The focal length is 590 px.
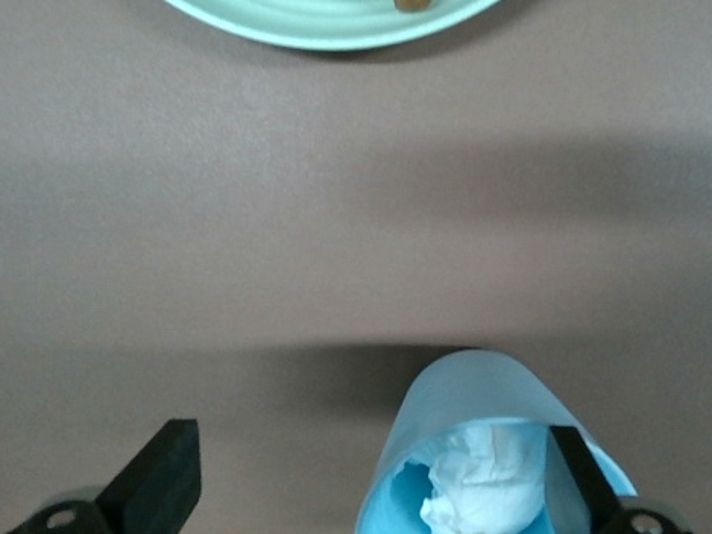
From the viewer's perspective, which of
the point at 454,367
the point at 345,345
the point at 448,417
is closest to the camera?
the point at 448,417

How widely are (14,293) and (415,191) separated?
0.164 metres

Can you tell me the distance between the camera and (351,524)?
0.249 meters

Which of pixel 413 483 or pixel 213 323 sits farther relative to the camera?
pixel 213 323

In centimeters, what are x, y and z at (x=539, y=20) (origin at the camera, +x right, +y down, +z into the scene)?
(6.6, -8.9, 20.1)

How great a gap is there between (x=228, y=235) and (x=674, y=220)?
169 mm

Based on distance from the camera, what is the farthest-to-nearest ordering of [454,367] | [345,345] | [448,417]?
[345,345]
[454,367]
[448,417]

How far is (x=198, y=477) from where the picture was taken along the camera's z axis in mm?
160

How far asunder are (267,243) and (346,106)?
60 millimetres

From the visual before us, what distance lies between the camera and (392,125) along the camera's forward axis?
0.215 m

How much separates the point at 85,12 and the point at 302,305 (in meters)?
0.135

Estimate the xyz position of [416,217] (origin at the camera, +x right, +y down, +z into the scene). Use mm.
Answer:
(23, -19, 221)

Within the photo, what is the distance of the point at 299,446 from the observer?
0.244m

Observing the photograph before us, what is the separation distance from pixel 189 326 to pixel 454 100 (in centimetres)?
13.5

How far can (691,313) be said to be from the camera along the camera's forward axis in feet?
0.706

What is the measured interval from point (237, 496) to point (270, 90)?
0.164 metres

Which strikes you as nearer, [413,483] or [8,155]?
[413,483]

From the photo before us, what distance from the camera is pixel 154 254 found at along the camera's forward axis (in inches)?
9.28

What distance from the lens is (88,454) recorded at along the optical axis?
0.256m

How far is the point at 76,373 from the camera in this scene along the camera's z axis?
9.82 inches

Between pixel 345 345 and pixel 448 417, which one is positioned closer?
pixel 448 417

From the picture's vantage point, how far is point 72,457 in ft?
0.843

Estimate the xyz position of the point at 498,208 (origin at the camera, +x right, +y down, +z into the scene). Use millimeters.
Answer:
(54, -22, 216)
